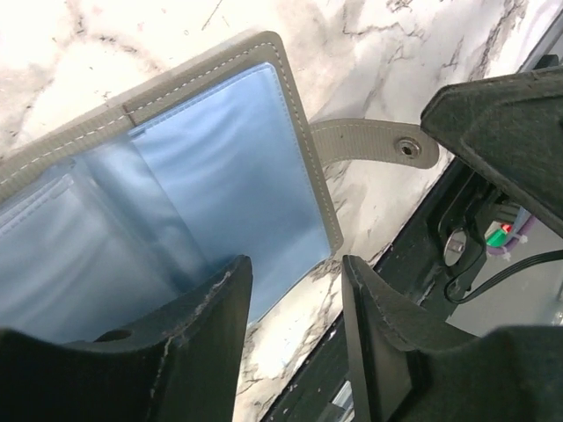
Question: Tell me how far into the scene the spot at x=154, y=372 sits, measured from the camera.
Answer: Roughly 6.1 centimetres.

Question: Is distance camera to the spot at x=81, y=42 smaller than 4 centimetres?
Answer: No.

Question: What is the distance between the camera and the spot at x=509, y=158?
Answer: Roughly 10.2 centimetres.

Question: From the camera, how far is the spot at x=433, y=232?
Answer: Roughly 25.2 centimetres.

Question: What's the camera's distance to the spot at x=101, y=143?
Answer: Roughly 11.1 centimetres.

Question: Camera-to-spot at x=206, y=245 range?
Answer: Roughly 13.9 centimetres.

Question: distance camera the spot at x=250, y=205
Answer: Roughly 14.5 centimetres.

